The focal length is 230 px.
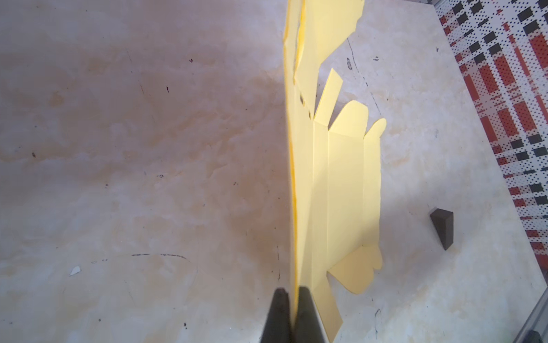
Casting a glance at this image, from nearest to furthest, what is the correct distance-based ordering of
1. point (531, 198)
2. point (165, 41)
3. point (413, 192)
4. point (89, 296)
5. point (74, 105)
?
1. point (89, 296)
2. point (74, 105)
3. point (165, 41)
4. point (413, 192)
5. point (531, 198)

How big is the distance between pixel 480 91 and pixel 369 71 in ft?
1.328

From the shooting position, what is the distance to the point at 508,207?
501 millimetres

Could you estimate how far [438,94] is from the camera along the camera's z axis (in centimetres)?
49.0

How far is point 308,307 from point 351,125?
0.307 m

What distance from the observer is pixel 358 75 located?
1.326 feet

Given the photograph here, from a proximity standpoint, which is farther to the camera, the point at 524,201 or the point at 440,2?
the point at 440,2

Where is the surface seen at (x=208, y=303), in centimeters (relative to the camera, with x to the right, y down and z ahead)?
(-6.6, 12.6, 24.4)

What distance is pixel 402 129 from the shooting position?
0.417 metres

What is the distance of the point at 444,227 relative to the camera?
1.254ft

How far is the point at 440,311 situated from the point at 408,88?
381mm

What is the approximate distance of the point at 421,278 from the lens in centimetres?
35.6

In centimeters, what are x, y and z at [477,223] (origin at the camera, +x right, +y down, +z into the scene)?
(41.7, 9.9, 44.2)

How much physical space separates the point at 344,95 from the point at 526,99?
19.56 inches

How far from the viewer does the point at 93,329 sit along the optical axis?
8.26 inches

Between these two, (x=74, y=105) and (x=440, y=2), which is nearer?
(x=74, y=105)

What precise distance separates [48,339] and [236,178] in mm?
196

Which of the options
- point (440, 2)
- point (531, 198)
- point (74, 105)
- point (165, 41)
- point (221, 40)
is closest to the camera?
point (74, 105)

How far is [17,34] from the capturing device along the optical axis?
0.238 m

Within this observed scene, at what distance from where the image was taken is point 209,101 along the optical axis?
29.2cm

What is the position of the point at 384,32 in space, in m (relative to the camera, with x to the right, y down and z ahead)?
(0.231, -0.270, 0.463)

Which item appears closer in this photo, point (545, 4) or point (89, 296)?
point (89, 296)

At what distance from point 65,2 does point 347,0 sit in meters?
0.293
